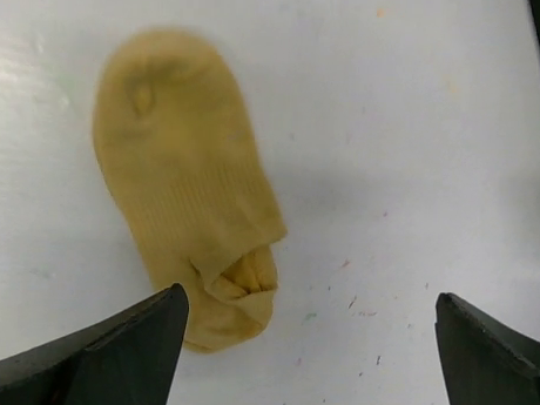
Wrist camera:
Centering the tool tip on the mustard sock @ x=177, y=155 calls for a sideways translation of 6.3 cm left.
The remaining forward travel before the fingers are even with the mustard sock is 8.0 cm.
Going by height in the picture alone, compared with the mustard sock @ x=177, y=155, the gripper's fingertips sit lower.
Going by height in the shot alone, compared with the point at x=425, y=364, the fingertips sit higher.
